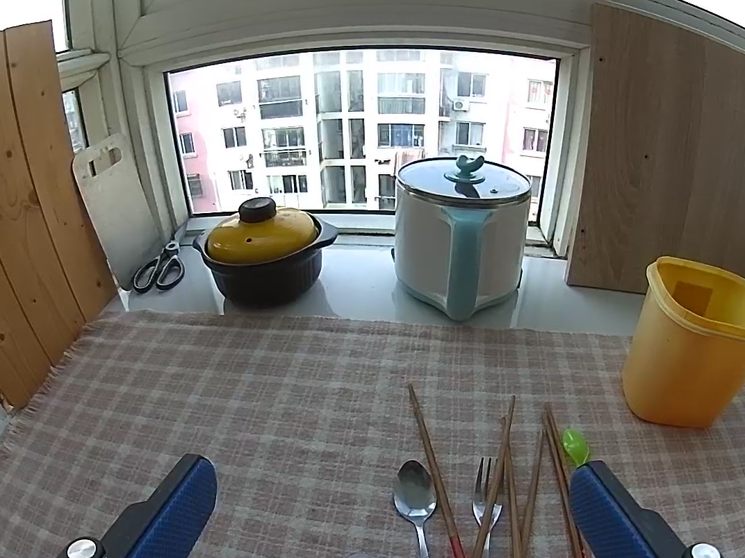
Can the hand, opened 20 centimetres, get around the white cooker at 462,213? True or false? true
What's the depth of the metal spoon at 415,497 in this frame? Measure in cm. No need to be exact. 33 centimetres
How far back from the lens is the white cooker at 462,213? Measure in cm. No need to be exact. 43 centimetres
